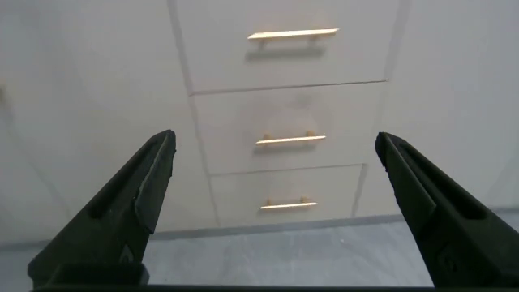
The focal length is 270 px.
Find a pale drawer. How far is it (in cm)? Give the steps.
Pixel: (233, 62)
Endpoints: (184, 46), (388, 46)
Size in pixels = 388 - 184 = 204 px
Real size: about 39.7 cm
Depth = focal length * real size / size in pixels = 270 * 39.7 / 204 = 52.5 cm
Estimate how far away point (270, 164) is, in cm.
68.1
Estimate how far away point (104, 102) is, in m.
0.55
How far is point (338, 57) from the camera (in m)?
0.53
